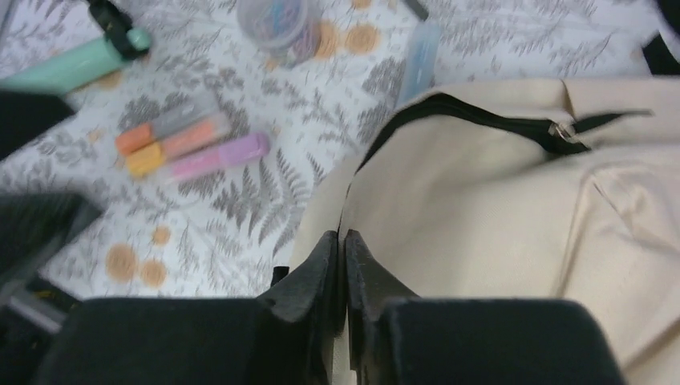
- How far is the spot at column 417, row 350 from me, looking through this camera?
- 3.1 cm
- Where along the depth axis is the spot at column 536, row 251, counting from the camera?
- 19.8 cm
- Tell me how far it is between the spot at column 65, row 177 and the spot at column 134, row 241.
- 11.7 cm
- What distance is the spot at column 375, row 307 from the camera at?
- 7.0 cm
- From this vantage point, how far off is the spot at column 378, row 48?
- 31.6 cm
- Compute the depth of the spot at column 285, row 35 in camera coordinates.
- 28.6 cm
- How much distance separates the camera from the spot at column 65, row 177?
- 38.1 cm
